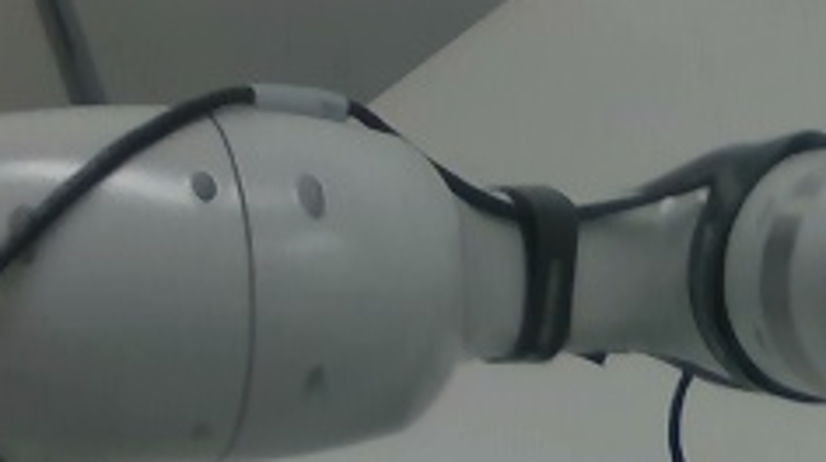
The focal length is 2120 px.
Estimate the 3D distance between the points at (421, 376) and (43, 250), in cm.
12.3
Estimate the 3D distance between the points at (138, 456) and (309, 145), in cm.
10.5
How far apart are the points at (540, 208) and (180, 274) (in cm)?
21.0
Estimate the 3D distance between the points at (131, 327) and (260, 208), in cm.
5.0
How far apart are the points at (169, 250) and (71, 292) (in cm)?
2.9
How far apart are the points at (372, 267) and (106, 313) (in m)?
0.078
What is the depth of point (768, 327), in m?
0.768
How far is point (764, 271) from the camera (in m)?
0.758
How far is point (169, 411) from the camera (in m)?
0.610
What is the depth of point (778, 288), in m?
0.752
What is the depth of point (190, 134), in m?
0.615
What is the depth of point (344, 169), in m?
0.626
